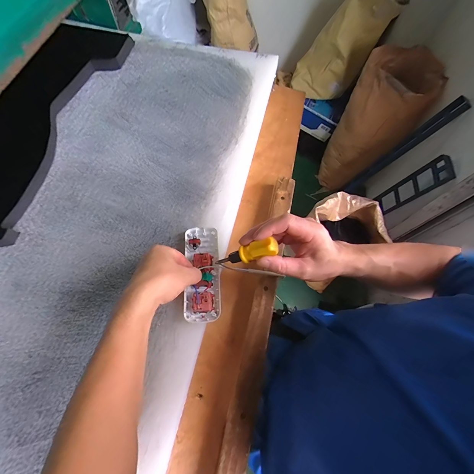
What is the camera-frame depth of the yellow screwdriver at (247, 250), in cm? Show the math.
Edge pixels: (215, 262), (278, 245)
Real span across the view ≈ 8.6 cm
Span in pixels = √((278 − 215)² + (262 − 245)²) = 65 px
Focal length ≈ 240 px
Depth = focal length × real span / span in pixels = 240 × 8.6 / 65 = 31.8 cm
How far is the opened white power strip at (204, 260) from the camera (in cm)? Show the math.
Edge pixels: (202, 228), (202, 322)
Real span across the view ≈ 15.8 cm
Span in pixels = 322 − 228 = 94 px
Depth = focal length × real span / span in pixels = 240 × 15.8 / 94 = 40.3 cm
